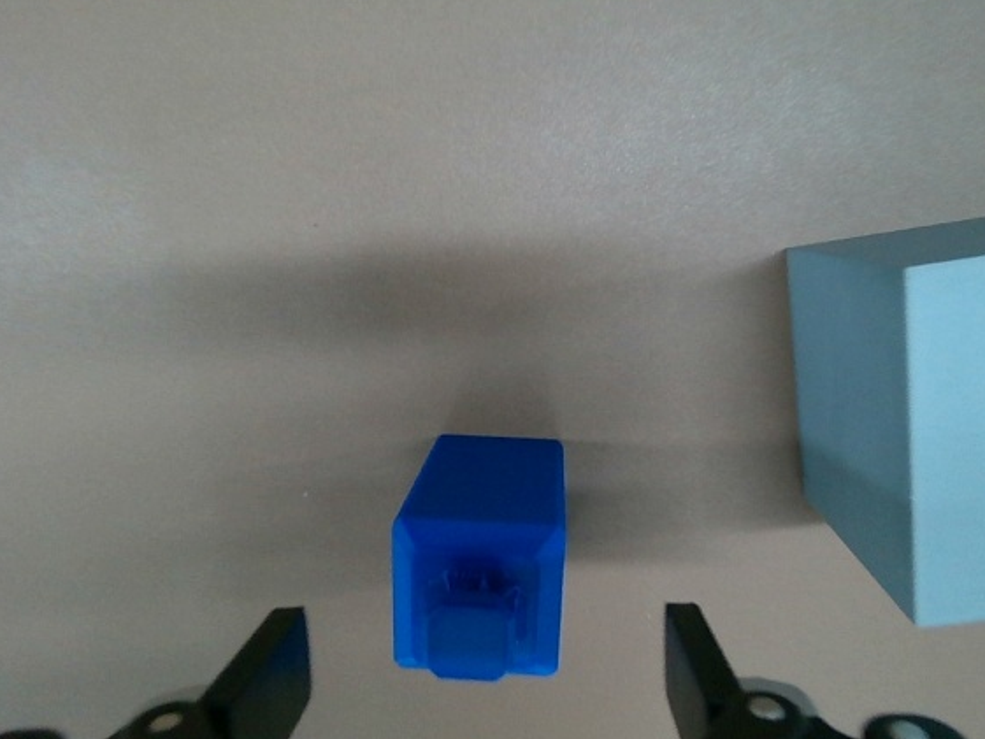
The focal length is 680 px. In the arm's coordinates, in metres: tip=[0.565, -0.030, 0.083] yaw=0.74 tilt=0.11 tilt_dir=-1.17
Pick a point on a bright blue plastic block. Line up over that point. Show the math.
Bright blue plastic block: pixel (481, 518)
Going straight down, the gripper lands at: (500, 562)
Error right in the image ≈ -0.005 m
Error up in the image ≈ 0.011 m
Image right, in the arm's axes = (cos(yaw), sin(yaw)) = (cos(0.74), sin(0.74)) = (0.738, 0.674)
Image up, in the arm's axes = (-sin(yaw), cos(yaw)) = (-0.674, 0.738)
Move = error right × image right + error up × image up = -0.005 × (0.738, 0.674) + 0.011 × (-0.674, 0.738) = (-0.011, 0.005) m
Target = tip + move = (0.565, -0.030) + (-0.011, 0.005) = (0.554, -0.025) m
Length of the move = √((-0.011)² + 0.005²) = 0.012 m
Already lined up (within 0.02 m)? 0.012 < 0.02, so yes
